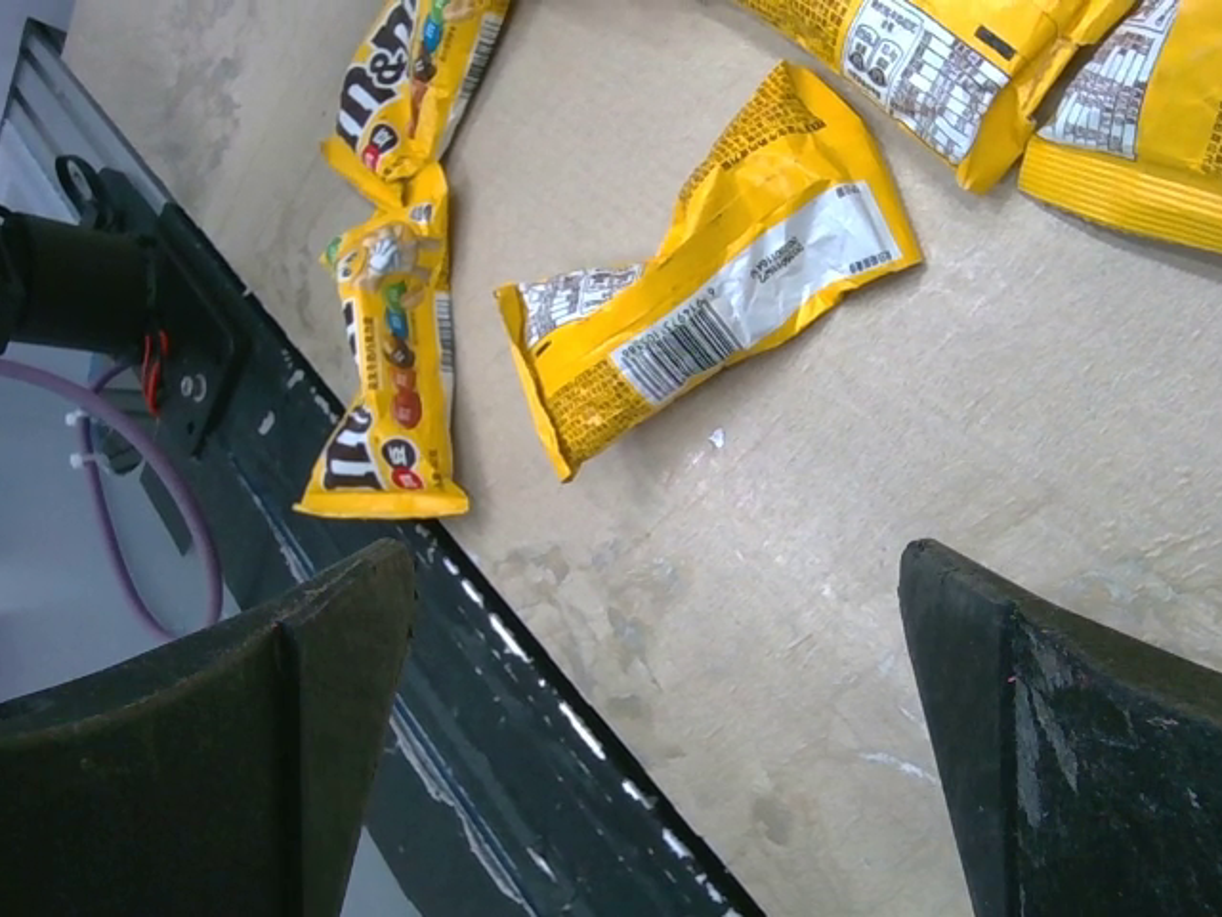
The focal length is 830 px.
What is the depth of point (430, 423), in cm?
29.0
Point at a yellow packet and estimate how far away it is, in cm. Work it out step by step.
Pixel: (793, 230)
Endpoints: (518, 369), (875, 147)
Apparent size = sqrt((875 - 518)**2 + (369 - 147)**2) = 420 px
Actual size ~ 11.4 cm
Depth = focal length * actual size / apparent size = 830 * 11.4 / 420 = 22.5 cm
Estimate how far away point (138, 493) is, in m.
0.45
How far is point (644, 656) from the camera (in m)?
0.26
